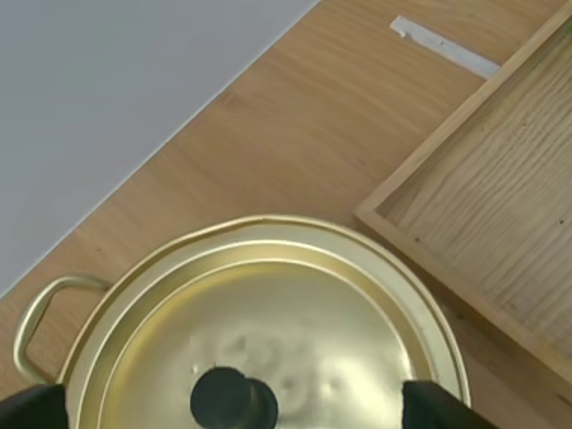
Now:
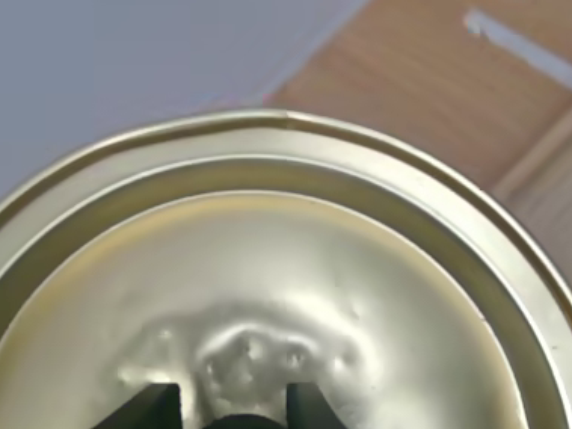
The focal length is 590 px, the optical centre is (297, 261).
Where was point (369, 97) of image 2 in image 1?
[305, 93]
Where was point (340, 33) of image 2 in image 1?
[282, 41]
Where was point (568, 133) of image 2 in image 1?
[472, 111]
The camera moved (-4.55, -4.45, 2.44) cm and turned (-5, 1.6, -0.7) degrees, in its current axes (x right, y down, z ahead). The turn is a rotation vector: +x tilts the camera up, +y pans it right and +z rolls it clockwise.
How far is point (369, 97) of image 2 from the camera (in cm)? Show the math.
Same point in image 1: (305, 93)
Lens distortion: small
With the camera's turn undone = (305, 93) rotated by (5, -1.6, 0.7) degrees = (291, 36)
Disparity in x = 291 − 369 = -78 px
Pixels from centre = 291 − 297 = -6 px
Depth = (focal length × move right − pixels from centre × move ahead) / disparity = (590 × (-4.55) − (-6) × 2.44) / (-78) = (-2684.5 − (-14.64)) / (-78) = -2669.86 / (-78) = 34.2 cm
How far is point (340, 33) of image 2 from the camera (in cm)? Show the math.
Same point in image 1: (282, 41)
Lens distortion: small
With the camera's turn undone = (282, 41) rotated by (5, -1.6, 0.7) degrees = (268, -20)
Disparity in x = 268 − 340 = -72 px
Pixels from centre = 268 − 297 = -29 px
Depth = (focal length × move right − pixels from centre × move ahead) / disparity = (590 × (-4.55) − (-29) × 2.44) / (-72) = (-2684.5 − (-70.76)) / (-72) = -2613.74 / (-72) = 36.3 cm
